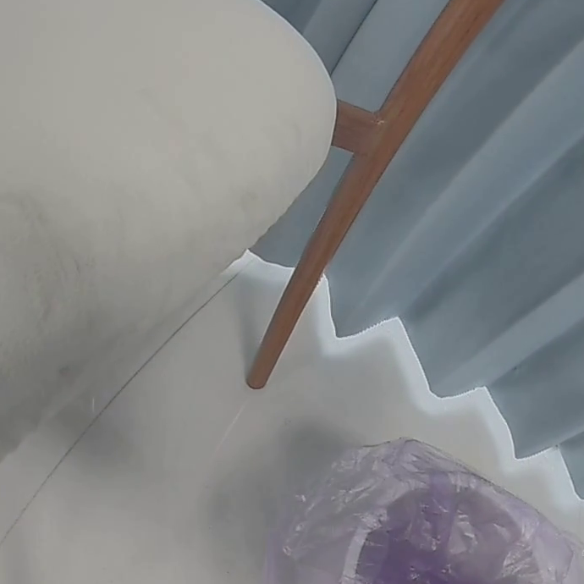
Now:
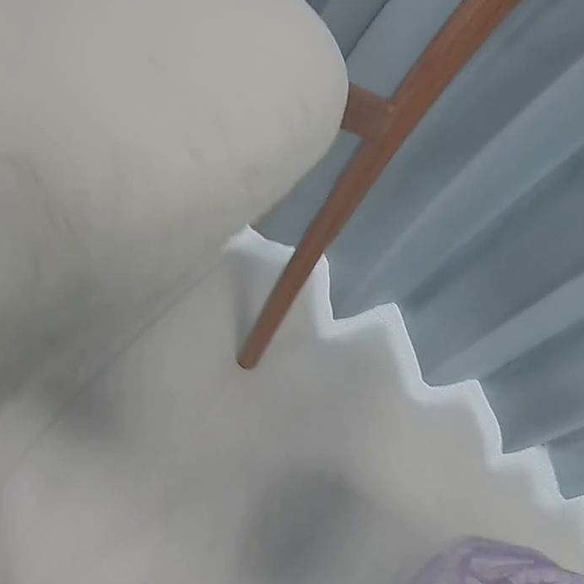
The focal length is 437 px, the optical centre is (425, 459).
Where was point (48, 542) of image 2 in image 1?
[70, 572]
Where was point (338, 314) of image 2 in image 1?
[341, 331]
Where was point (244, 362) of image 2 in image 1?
[253, 383]
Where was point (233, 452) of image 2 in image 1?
[247, 473]
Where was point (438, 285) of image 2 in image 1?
[439, 295]
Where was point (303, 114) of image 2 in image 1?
[295, 137]
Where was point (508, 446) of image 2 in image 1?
[521, 451]
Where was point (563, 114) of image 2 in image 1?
[551, 116]
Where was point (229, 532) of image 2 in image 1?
[249, 553]
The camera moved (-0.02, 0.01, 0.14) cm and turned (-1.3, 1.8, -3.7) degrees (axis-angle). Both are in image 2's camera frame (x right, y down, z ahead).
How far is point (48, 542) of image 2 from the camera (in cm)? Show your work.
In image 1: (70, 572)
Lens distortion: too large to triangulate
Depth by eye ≈ 35.4 cm
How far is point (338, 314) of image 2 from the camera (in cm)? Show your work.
In image 1: (341, 331)
Lens distortion: small
With the camera's turn undone = (341, 331) rotated by (1.3, -1.8, 3.7) degrees = (335, 314)
Parallax in x = 335 − 338 = -3 px, too small to triangulate
Depth by eye ≈ 66.0 cm
